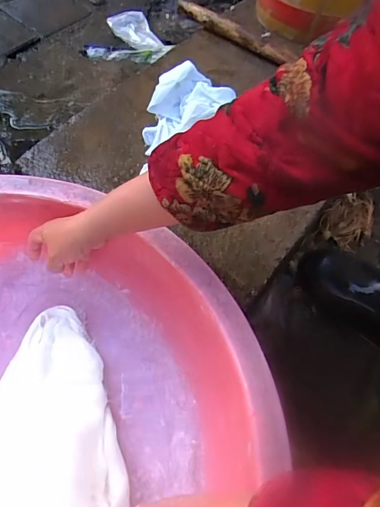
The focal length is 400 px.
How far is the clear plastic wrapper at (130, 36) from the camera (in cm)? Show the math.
Endpoints: (85, 46), (168, 52)
Real span ≈ 22.5 cm
Span in the image = √((168 - 85)² + (52 - 46)²) = 83 px
Depth = focal length · real span / span in the image = 400 · 22.5 / 83 = 108.4 cm
